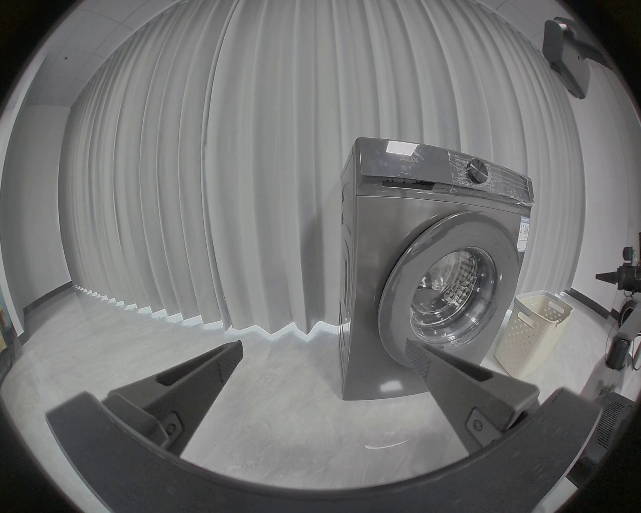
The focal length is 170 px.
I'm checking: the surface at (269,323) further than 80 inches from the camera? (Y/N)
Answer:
N.
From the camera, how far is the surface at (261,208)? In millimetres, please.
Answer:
Approximately 729 millimetres.
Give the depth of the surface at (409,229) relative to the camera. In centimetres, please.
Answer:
Approximately 35.0 centimetres.
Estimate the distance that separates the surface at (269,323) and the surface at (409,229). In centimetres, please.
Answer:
Approximately 82.3 centimetres.
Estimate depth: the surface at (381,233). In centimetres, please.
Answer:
Approximately 35.7 centimetres.
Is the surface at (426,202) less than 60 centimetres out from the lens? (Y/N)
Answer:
Y.
